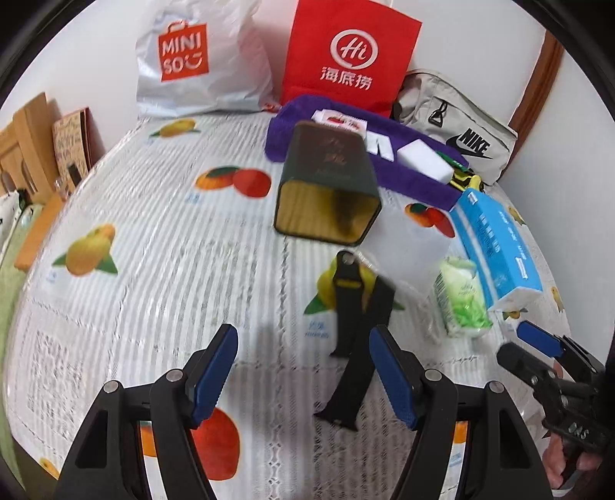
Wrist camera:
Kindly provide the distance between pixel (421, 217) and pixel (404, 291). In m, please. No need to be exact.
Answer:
0.12 m
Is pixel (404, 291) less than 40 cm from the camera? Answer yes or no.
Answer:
Yes
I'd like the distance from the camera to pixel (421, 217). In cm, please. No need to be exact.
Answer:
27 cm
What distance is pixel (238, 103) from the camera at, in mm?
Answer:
314 mm
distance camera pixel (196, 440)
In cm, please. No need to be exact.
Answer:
11 cm
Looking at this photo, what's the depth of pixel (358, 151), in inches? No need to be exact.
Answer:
8 in
